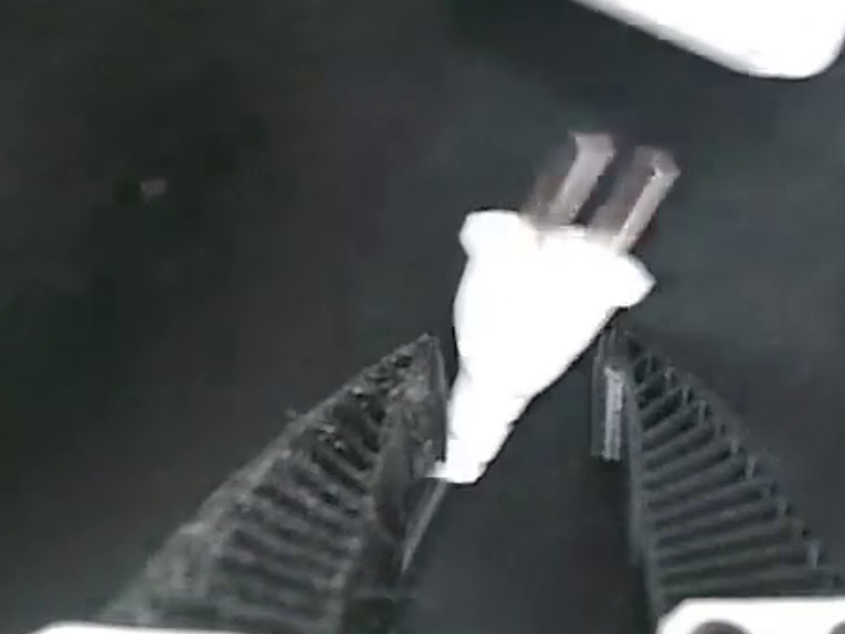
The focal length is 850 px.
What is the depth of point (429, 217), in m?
0.121
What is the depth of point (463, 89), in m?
0.117
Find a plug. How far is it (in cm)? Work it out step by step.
Location: (544, 283)
Endpoints: (460, 230), (585, 345)
Size in pixels = sqrt((585 - 460)^2 + (345 - 230)^2) = 170 px
True size ≈ 2.4 cm
Depth = focal length * true size / size in pixels = 850 * 2.4 / 170 = 12.0 cm
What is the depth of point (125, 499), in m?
0.129
